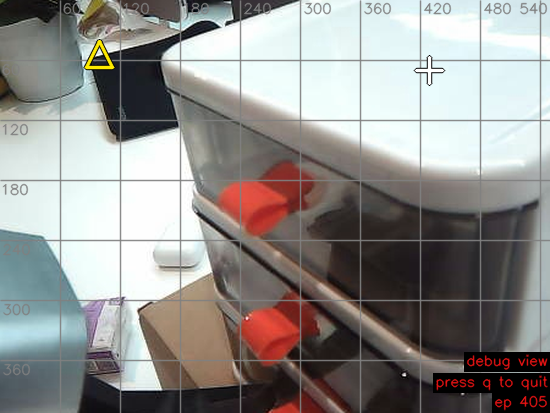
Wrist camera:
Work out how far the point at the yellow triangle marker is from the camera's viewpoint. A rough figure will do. About 109 cm
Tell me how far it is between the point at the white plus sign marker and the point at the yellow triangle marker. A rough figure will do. About 106 cm
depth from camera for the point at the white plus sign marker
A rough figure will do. About 15 cm
